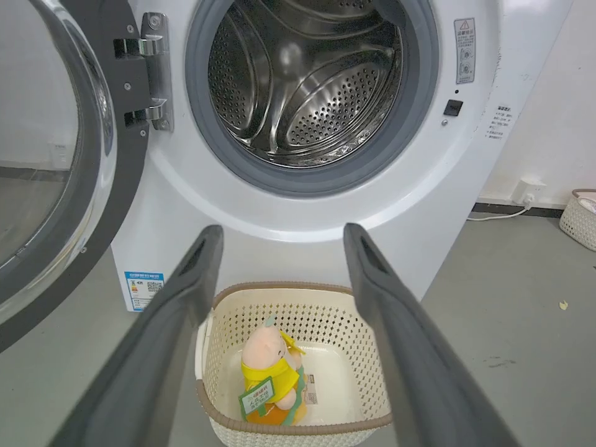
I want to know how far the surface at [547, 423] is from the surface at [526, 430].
5.2 cm

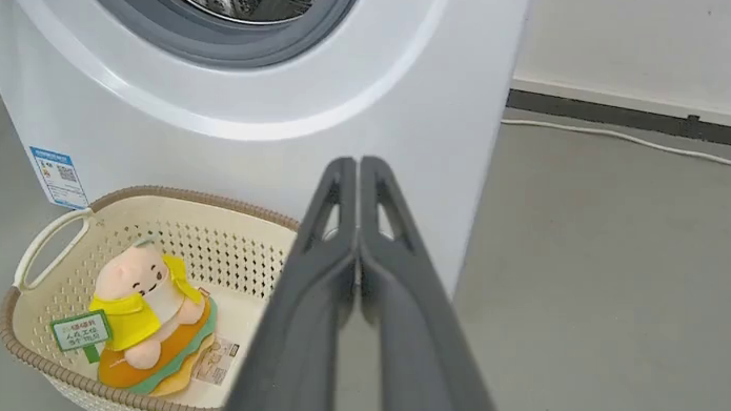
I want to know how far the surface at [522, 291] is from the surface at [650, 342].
16.4 cm

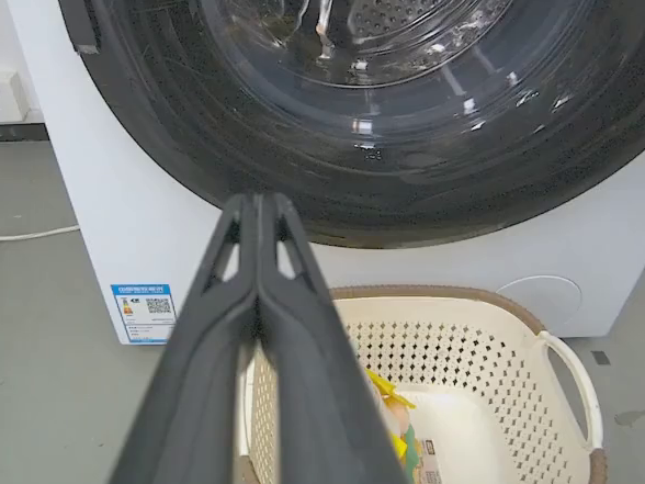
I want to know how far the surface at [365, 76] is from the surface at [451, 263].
22.8 cm

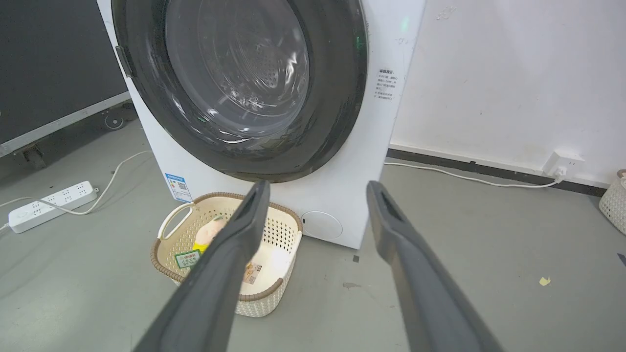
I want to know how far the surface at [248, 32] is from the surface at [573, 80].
97.1 cm

